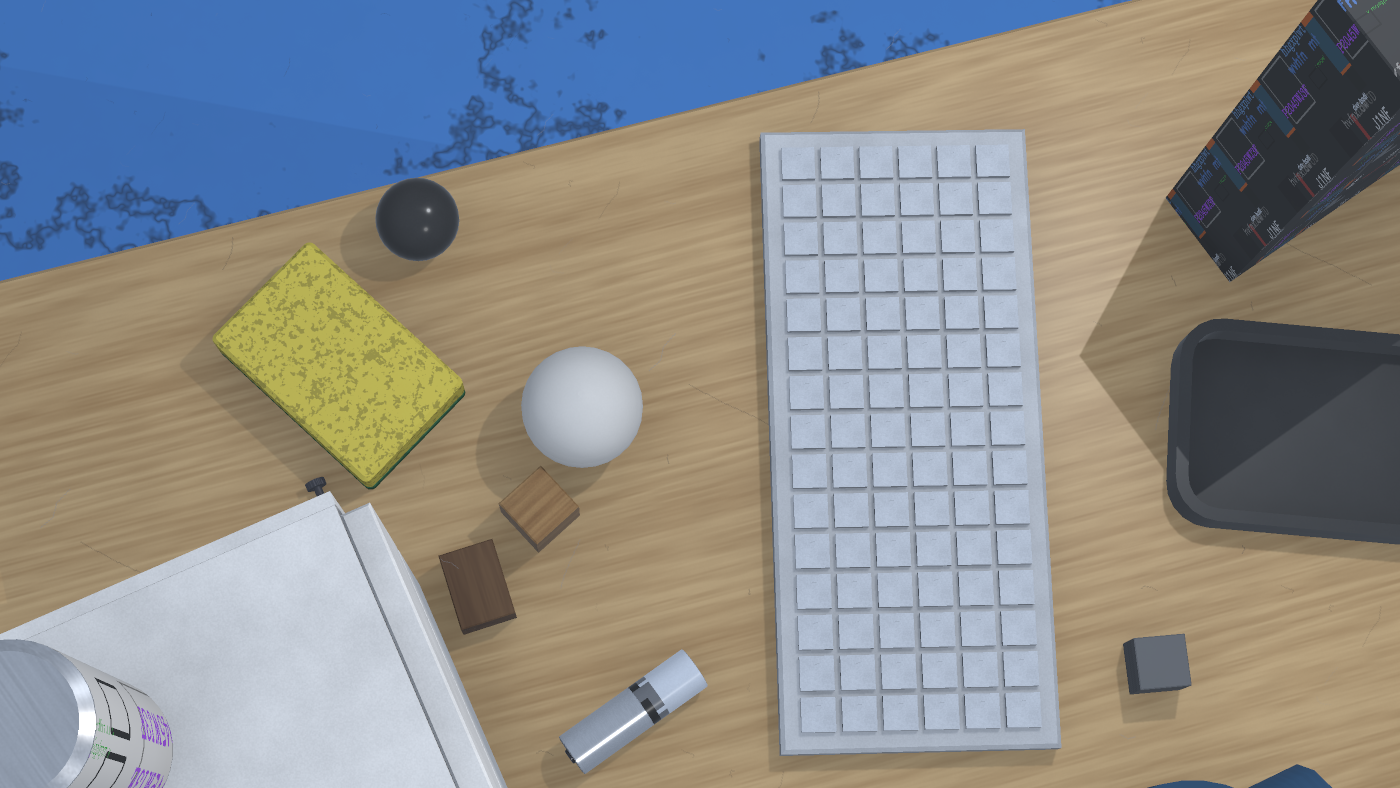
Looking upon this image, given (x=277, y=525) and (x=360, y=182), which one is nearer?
(x=277, y=525)

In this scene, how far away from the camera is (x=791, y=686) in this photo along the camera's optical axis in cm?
106.7

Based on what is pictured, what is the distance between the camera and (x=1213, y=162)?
3.492 ft

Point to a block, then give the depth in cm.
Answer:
(477, 586), 106.6 cm

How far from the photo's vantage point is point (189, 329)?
1.108m

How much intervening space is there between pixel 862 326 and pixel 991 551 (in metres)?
0.124

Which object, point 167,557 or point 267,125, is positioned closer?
point 167,557

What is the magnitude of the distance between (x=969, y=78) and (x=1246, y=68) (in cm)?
14.0

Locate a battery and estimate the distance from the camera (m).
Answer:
[633,711], 1.055 m

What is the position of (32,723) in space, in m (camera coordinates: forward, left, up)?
(0.699, 0.202, -0.100)

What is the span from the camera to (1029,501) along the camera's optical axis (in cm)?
109.0

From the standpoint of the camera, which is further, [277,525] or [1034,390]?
[1034,390]

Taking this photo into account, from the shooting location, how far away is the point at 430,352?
1.085 meters

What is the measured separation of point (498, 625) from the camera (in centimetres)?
108.2

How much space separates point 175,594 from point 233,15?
1.246 metres

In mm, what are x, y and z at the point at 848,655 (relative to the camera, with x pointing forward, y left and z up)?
(1068, -69, -121)

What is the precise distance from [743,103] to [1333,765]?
0.425 m

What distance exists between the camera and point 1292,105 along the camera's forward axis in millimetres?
962

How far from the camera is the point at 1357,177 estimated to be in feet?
3.450
